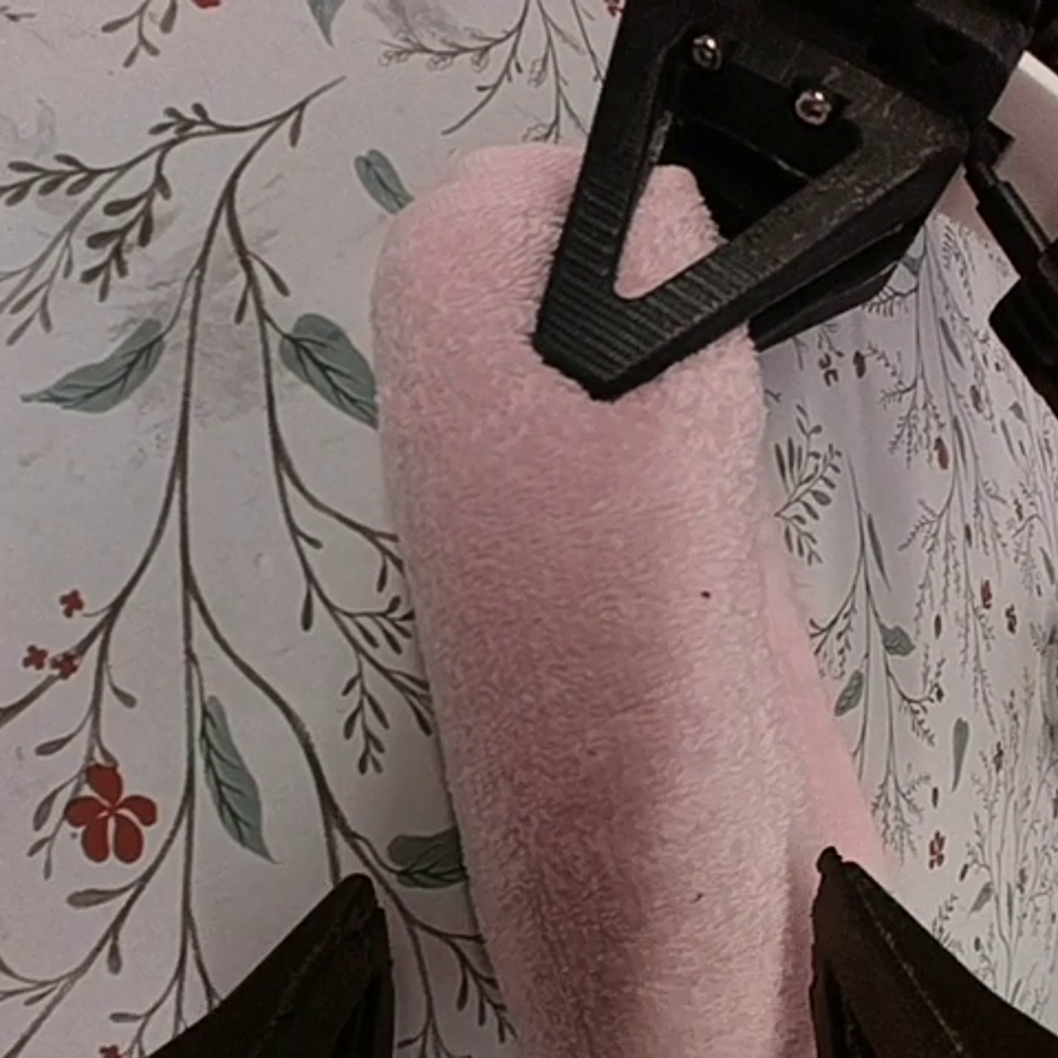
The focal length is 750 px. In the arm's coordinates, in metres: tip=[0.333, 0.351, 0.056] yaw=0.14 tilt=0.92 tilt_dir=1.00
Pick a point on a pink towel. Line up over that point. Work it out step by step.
Pink towel: at (649, 765)
Where the gripper would land: (556, 892)
Error right in the image ≈ 0.008 m
Error up in the image ≈ 0.020 m
Image right, in the arm's axes = (cos(yaw), sin(yaw)) = (cos(0.14), sin(0.14)) = (0.990, 0.140)
Image up, in the arm's axes = (-sin(yaw), cos(yaw)) = (-0.140, 0.990)
Move = error right · image right + error up · image up = 0.008 · (0.990, 0.140) + 0.020 · (-0.140, 0.990) = (0.005, 0.021) m
Target = tip + move = (0.333, 0.351) + (0.005, 0.021) = (0.338, 0.372) m
Length of the move = √(0.005² + 0.021²) = 0.022 m
Lined up to begin with (within 0.02 m)? 0.022 ≥ 0.02, so no
